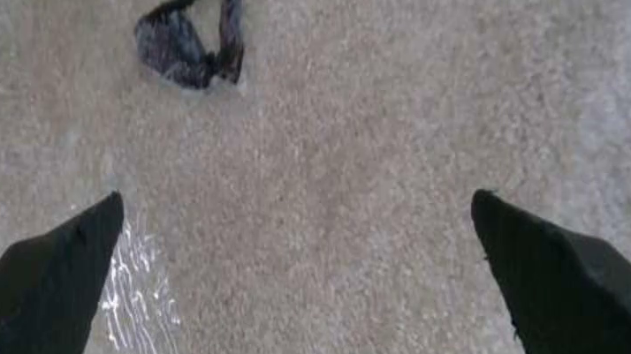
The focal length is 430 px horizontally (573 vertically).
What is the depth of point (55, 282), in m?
0.09
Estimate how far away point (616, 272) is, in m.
0.09
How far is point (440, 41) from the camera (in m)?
0.22
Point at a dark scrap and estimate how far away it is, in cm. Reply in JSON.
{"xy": [171, 49], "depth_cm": 22.6}
